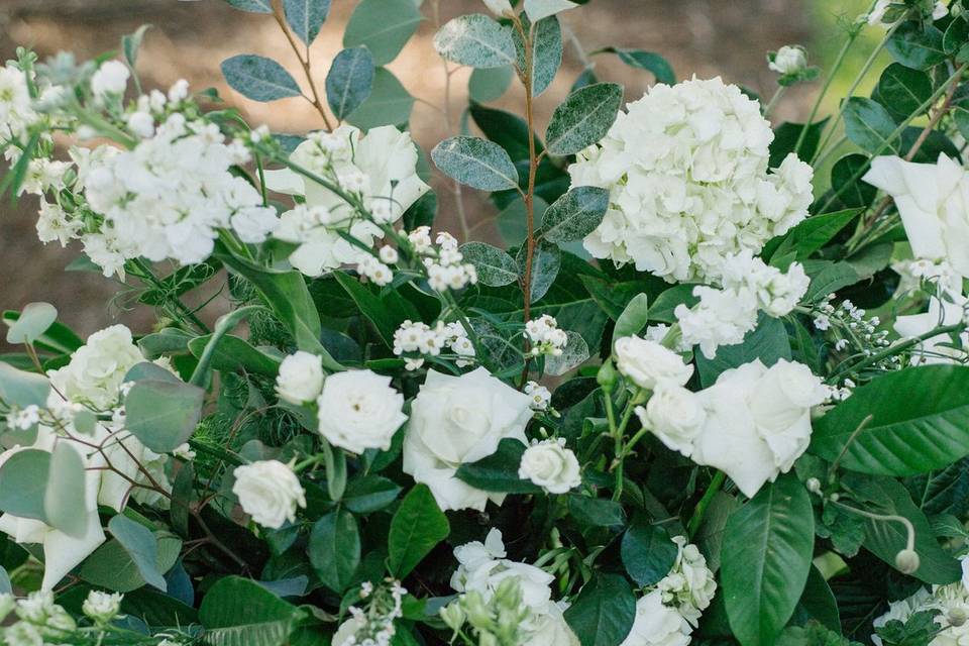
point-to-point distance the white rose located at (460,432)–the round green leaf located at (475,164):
21 cm
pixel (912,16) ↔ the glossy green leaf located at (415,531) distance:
56 cm
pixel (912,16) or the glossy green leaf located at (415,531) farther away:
Pixel (912,16)
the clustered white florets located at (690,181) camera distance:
103 cm
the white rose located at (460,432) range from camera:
92 cm
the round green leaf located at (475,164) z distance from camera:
103 cm
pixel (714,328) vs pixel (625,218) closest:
Pixel (714,328)
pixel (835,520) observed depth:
93 cm
